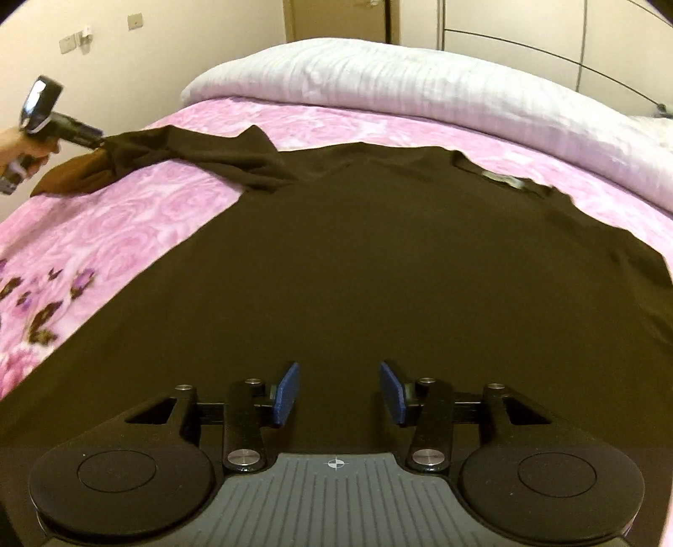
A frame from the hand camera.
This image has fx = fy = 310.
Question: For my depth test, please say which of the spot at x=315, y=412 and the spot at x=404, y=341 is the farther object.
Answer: spot at x=404, y=341

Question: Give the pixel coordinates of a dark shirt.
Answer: x=358, y=260

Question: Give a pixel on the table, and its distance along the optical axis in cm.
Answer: Table not visible

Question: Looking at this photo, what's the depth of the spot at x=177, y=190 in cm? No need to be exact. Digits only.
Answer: 37

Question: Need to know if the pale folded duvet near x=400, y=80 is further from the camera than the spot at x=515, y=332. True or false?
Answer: True

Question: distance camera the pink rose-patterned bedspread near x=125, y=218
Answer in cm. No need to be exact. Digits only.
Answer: 34

